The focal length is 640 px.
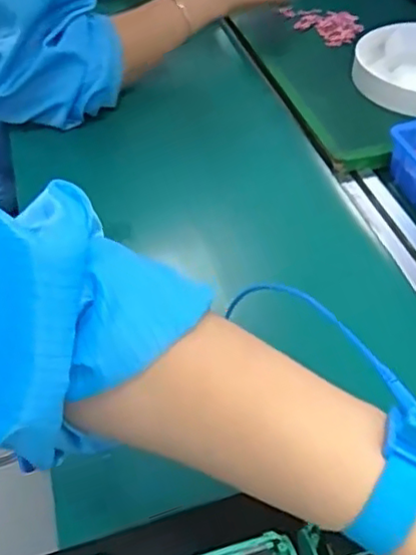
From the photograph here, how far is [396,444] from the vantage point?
28.7 cm

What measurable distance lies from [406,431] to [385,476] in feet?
0.068

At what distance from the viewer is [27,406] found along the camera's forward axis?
0.858 ft

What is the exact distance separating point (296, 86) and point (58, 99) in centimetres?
29.1

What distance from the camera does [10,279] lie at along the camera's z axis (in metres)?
0.261

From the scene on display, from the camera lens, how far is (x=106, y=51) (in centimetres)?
62.5

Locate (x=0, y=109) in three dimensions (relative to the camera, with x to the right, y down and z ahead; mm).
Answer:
(-215, -173, 639)

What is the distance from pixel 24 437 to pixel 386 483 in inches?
6.03

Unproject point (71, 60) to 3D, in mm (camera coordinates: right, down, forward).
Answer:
(-136, -216, 613)

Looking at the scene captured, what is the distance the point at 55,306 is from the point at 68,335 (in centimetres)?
1.3

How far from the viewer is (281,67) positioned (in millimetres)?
766

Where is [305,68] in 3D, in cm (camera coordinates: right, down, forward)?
(11.6, -25.3, 75.8)

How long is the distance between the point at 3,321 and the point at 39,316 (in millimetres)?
17

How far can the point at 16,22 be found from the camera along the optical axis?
1.864 ft

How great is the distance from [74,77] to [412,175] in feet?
1.117

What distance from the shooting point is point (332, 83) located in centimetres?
74.1

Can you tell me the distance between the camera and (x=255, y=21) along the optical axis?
2.515 feet

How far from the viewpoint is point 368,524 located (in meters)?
0.287
